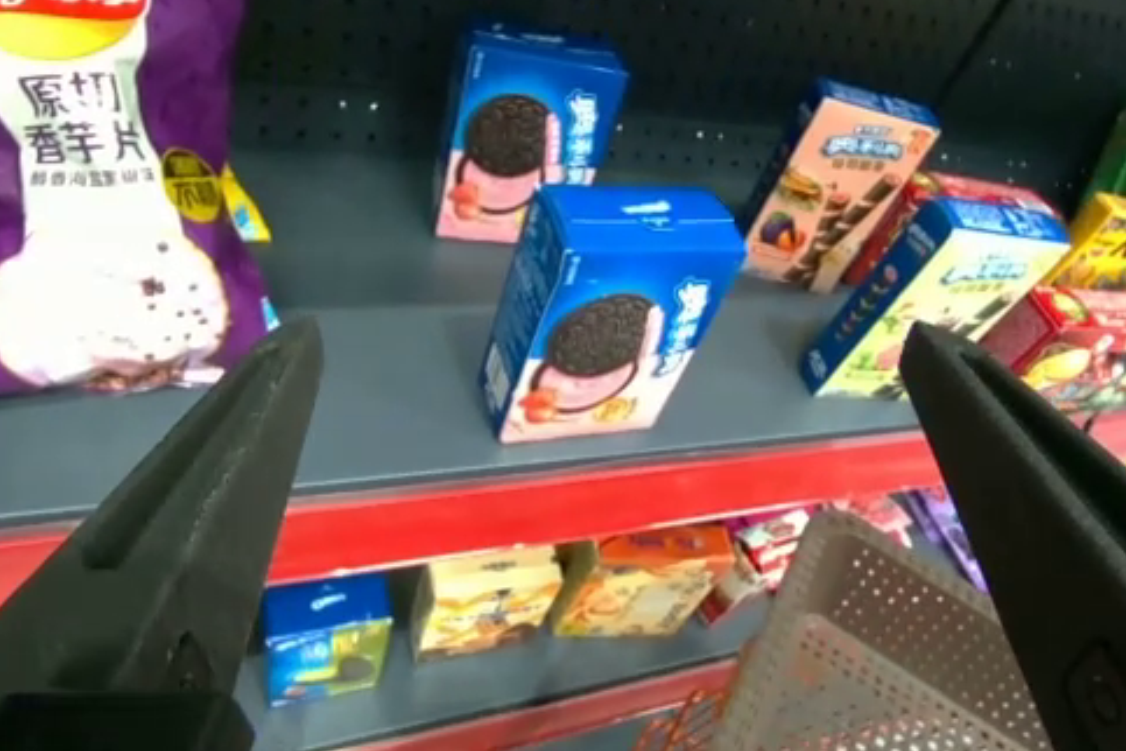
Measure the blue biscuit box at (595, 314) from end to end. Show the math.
Real size ≈ 10.3 cm
Endpoints: (507, 285), (693, 346)
Apparent size = √((693 − 507)² + (346 − 285)²) = 196 px
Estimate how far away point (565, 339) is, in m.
0.37
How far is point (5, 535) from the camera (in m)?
0.32
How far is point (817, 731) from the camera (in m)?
0.50
